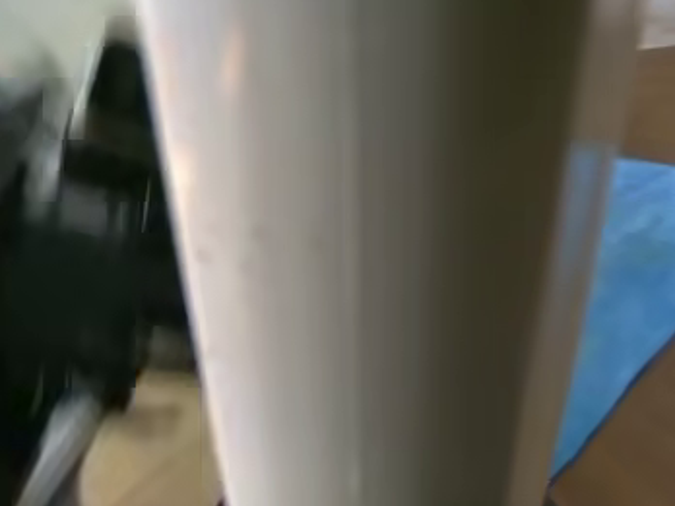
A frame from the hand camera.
From the spot at pixel (668,503), how far is the spot at pixel (658,156)? [mm]
Answer:
374 mm.
In this image, is the spot at pixel (363,316) over 100 mm away from the camera? (Y/N)
Answer:
N.
The spot at pixel (111,295) or the spot at pixel (668,503): which one is farther away from the camera?
Answer:
The spot at pixel (668,503).
